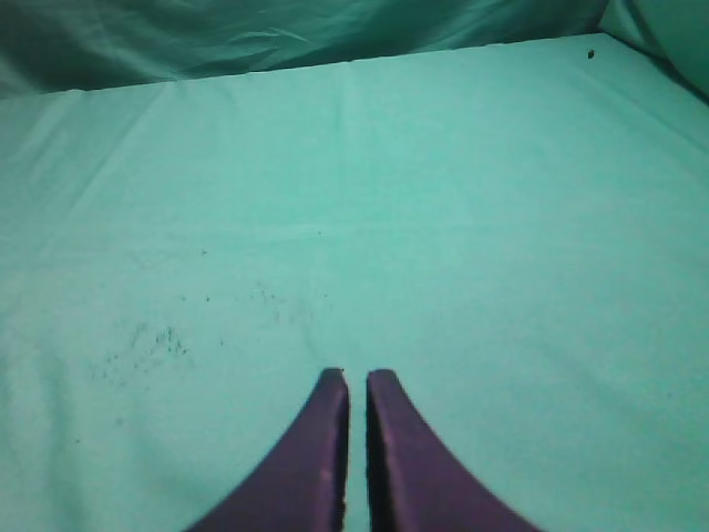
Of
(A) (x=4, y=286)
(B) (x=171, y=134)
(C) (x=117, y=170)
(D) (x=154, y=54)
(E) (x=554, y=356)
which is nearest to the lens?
(E) (x=554, y=356)

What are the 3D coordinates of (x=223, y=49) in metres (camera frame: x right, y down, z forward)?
(-0.176, -0.259, 0.719)

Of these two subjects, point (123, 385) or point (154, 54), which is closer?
point (123, 385)

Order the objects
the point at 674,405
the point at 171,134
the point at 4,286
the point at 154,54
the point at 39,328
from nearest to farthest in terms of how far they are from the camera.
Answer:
1. the point at 674,405
2. the point at 39,328
3. the point at 4,286
4. the point at 171,134
5. the point at 154,54

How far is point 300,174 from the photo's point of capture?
0.477 m

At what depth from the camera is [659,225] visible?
35.9 cm

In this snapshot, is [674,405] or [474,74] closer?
[674,405]

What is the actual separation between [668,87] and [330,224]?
1.132 feet

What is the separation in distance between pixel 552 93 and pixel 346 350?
35.7 cm

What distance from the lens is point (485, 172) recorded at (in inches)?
17.24

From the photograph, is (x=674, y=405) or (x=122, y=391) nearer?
(x=674, y=405)

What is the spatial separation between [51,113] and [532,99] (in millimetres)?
570

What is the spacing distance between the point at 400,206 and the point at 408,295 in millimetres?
98

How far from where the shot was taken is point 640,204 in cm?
37.8

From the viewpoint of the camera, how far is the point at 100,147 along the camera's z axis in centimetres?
57.9

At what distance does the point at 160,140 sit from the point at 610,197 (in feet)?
1.428

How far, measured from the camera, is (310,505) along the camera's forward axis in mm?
68

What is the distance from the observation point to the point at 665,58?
1.765ft

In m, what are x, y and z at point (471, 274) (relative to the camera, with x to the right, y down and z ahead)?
(0.073, 0.018, 0.348)

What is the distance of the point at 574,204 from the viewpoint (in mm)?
389

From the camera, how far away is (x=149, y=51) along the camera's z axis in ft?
2.407

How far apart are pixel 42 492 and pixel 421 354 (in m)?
0.203

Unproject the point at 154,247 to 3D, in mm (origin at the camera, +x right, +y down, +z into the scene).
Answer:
(-156, 1, 420)
